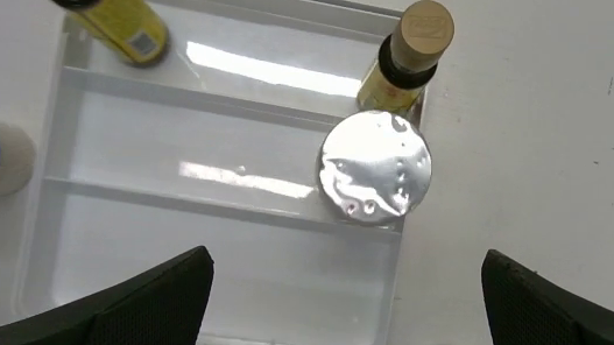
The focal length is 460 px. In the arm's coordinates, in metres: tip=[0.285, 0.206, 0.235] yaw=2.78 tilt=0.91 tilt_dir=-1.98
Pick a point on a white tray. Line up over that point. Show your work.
White tray: at (174, 156)
Spot straight below the gripper: (337, 236)
Gap right in the image ≈ -0.131 m
Gap up in the image ≈ 0.063 m
Image right, in the arm's axes = (cos(yaw), sin(yaw)) = (cos(2.78), sin(2.78)) = (-0.935, 0.354)
Image up, in the arm's axes = (-sin(yaw), cos(yaw)) = (-0.354, -0.935)
Move = gap right × image right + gap up × image up = -0.131 × (-0.935, 0.354) + 0.063 × (-0.354, -0.935) = (0.100, -0.105) m
Target = tip + move = (0.285, 0.206) + (0.100, -0.105) = (0.385, 0.101) m
Length of the move = √(0.100² + (-0.105)²) = 0.145 m
Lined up already (within 0.02 m)? 0.145 ≥ 0.02, so no
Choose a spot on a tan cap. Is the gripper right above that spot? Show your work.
Tan cap: at (423, 34)
Spot straight below the gripper: (337, 236)
Gap right in the image ≈ 0.039 m
Gap up in the image ≈ 0.106 m
Image right, in the arm's axes = (cos(yaw), sin(yaw)) = (cos(2.78), sin(2.78)) = (-0.935, 0.354)
Image up, in the arm's axes = (-sin(yaw), cos(yaw)) = (-0.354, -0.935)
Move = gap right × image right + gap up × image up = 0.039 × (-0.935, 0.354) + 0.106 × (-0.354, -0.935) = (-0.074, -0.085) m
Target = tip + move = (0.285, 0.206) + (-0.074, -0.085) = (0.211, 0.121) m
Length of the move = √((-0.074)² + (-0.085)²) = 0.113 m
Lined up (within 0.02 m)? 0.113 ≥ 0.02, so no
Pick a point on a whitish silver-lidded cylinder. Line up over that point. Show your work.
Whitish silver-lidded cylinder: at (376, 159)
Spot straight below the gripper: (337, 236)
Gap right in the image ≈ 0.017 m
Gap up in the image ≈ 0.044 m
Image right, in the arm's axes = (cos(yaw), sin(yaw)) = (cos(2.78), sin(2.78)) = (-0.935, 0.354)
Image up, in the arm's axes = (-sin(yaw), cos(yaw)) = (-0.354, -0.935)
Move = gap right × image right + gap up × image up = 0.017 × (-0.935, 0.354) + 0.044 × (-0.354, -0.935) = (-0.031, -0.035) m
Target = tip + move = (0.285, 0.206) + (-0.031, -0.035) = (0.254, 0.171) m
Length of the move = √((-0.031)² + (-0.035)²) = 0.047 m
Lined up already (within 0.02 m)? 0.047 ≥ 0.02, so no
